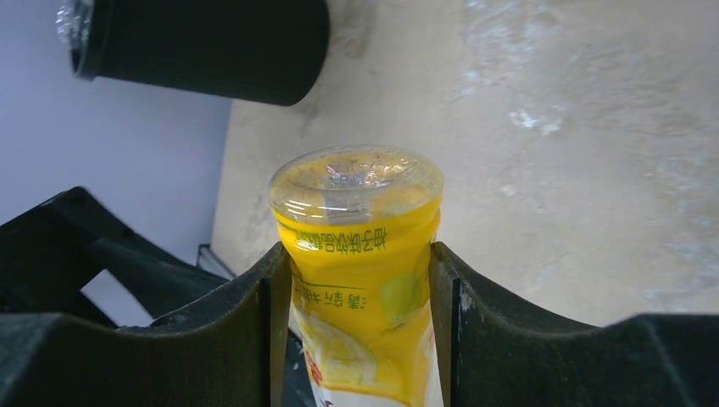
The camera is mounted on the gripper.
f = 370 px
The camera's distance to the point at x=260, y=202 comes out to 65 centimetres.
Between the point at x=67, y=239 and the point at x=492, y=57, the distance is 36 centimetres.
The point at x=368, y=252 and the point at x=260, y=202 are 57 centimetres apart.
Between the point at x=365, y=98 and the point at x=497, y=140, the one more in the foreground is the point at x=497, y=140.
Along the camera's viewing axis, the point at x=283, y=277 is 12 centimetres out.
The point at x=67, y=239 is at a depth of 21 centimetres.
